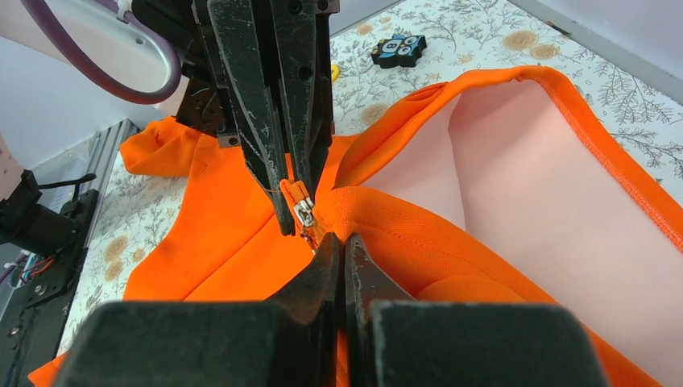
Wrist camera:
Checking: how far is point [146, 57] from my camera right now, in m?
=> 0.268 m
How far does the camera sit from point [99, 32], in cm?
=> 25.4 cm
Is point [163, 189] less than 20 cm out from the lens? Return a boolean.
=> False
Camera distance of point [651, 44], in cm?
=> 35.6 cm
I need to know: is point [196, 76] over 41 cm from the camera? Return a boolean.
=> False
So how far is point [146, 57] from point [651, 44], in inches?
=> 18.9 in
